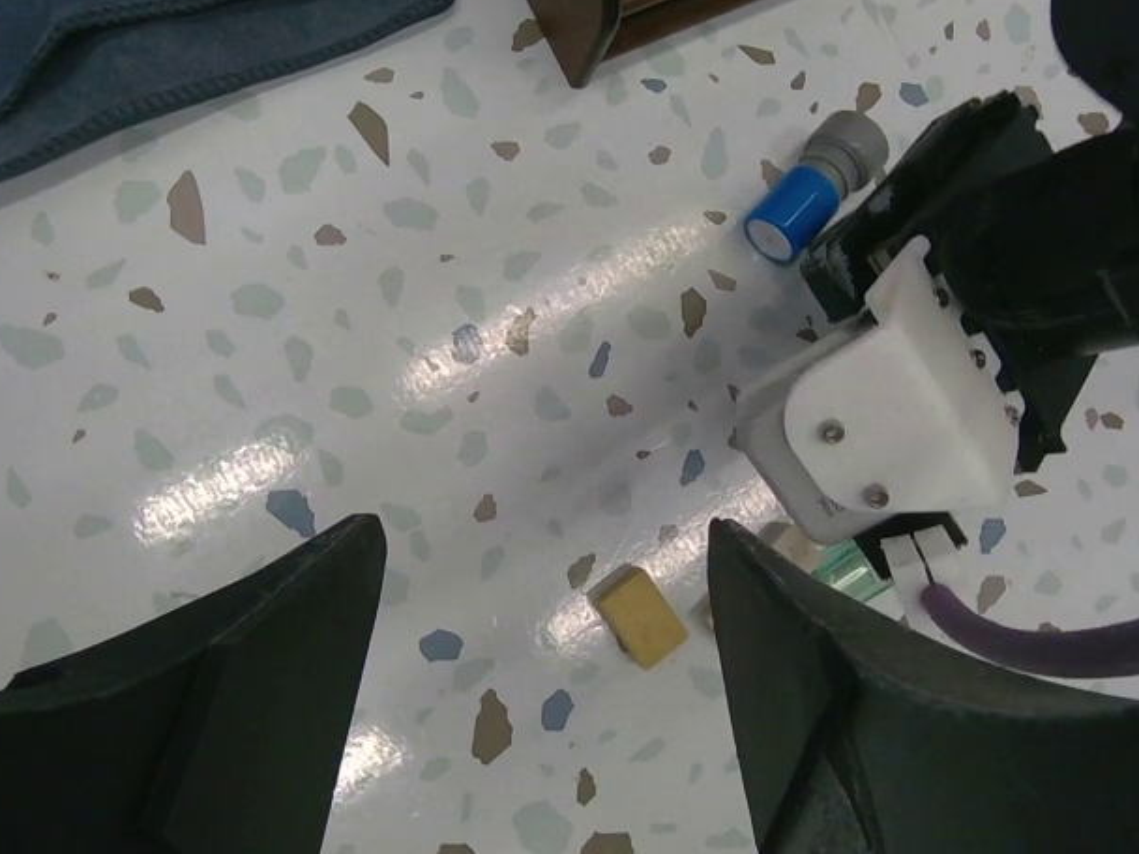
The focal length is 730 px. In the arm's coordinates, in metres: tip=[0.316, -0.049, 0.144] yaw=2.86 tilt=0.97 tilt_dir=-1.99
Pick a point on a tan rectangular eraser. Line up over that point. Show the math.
Tan rectangular eraser: at (628, 600)
Going straight down, the gripper lands at: (484, 514)
Offset right in the picture ~ 0.054 m
Offset up in the picture ~ -0.032 m
Picture right, in the arm's axes = (cos(yaw), sin(yaw)) = (cos(2.86), sin(2.86)) = (-0.961, 0.278)
Picture up, in the arm's axes = (-sin(yaw), cos(yaw)) = (-0.278, -0.961)
Move = offset right * picture right + offset up * picture up = 0.054 * (-0.961, 0.278) + (-0.032) * (-0.278, -0.961) = (-0.043, 0.046) m
New position = tip + move = (0.316, -0.049) + (-0.043, 0.046) = (0.273, -0.003) m
Distance to move = sqrt((-0.043)**2 + 0.046**2) = 0.063 m
Lined up before moving (within 0.02 m)? 0.063 >= 0.02, so no
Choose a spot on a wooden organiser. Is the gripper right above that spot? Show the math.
Wooden organiser: at (602, 6)
Going straight down, the gripper lands at: (484, 514)
Offset right in the picture ~ 0.033 m
Offset up in the picture ~ 0.178 m
Picture right, in the arm's axes = (cos(yaw), sin(yaw)) = (cos(2.86), sin(2.86)) = (-0.961, 0.278)
Picture up, in the arm's axes = (-sin(yaw), cos(yaw)) = (-0.278, -0.961)
Move = offset right * picture right + offset up * picture up = 0.033 * (-0.961, 0.278) + 0.178 * (-0.278, -0.961) = (-0.081, -0.162) m
New position = tip + move = (0.316, -0.049) + (-0.081, -0.162) = (0.235, -0.211) m
Distance to move = sqrt((-0.081)**2 + (-0.162)**2) = 0.181 m
Lined up (within 0.02 m)? 0.181 >= 0.02, so no
